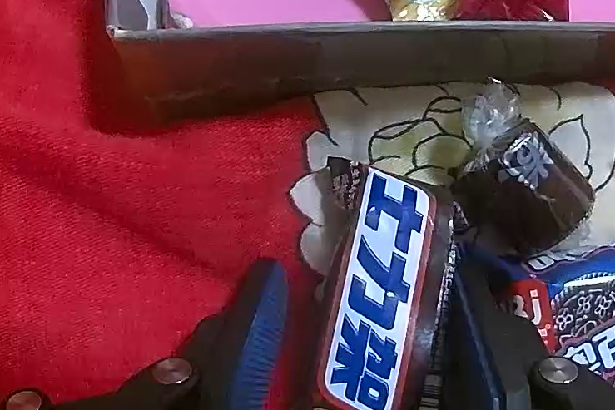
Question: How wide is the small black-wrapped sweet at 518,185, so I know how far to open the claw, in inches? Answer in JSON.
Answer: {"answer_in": 1.5}

